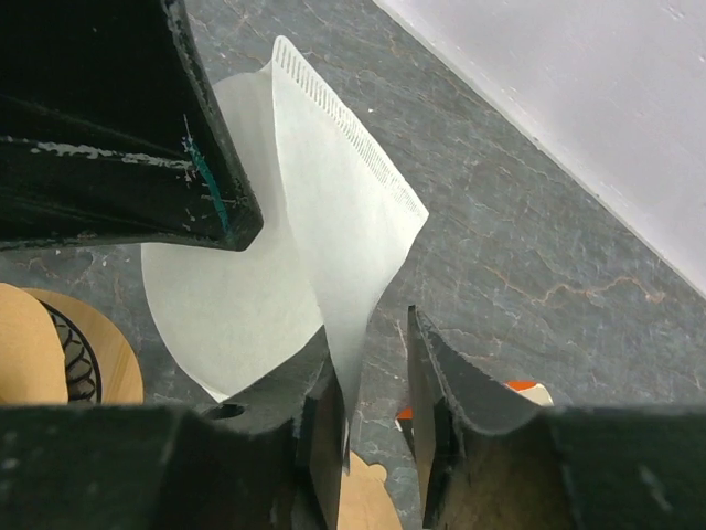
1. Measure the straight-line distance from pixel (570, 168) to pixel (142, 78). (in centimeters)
It comes to 56.8cm.
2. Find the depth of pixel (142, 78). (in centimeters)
Approximately 9.3cm.
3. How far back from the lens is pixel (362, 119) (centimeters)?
Looks like 48.2cm.
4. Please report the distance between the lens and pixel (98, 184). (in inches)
Estimated at 4.1in.
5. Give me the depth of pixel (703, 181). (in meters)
Approximately 0.498m.
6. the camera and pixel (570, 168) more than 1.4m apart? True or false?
False.
